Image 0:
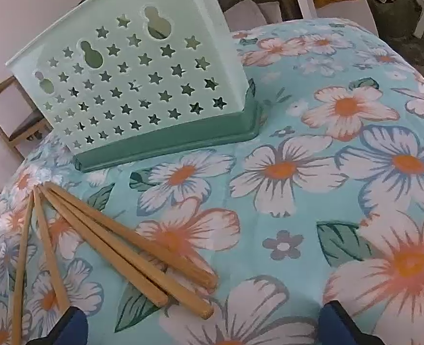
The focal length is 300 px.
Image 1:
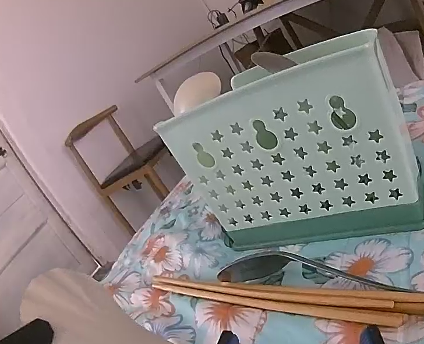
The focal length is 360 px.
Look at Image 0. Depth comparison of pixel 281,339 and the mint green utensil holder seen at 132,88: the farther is the mint green utensil holder seen at 132,88.
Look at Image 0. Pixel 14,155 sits 148.6 centimetres from the camera.
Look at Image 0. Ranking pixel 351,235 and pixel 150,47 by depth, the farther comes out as pixel 150,47.
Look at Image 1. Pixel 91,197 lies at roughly 182.3 centimetres from the camera.
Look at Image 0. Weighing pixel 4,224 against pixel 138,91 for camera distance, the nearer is pixel 138,91.
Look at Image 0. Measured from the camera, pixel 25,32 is 156.2 centimetres away.
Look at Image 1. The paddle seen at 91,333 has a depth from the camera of 19.3 centimetres.
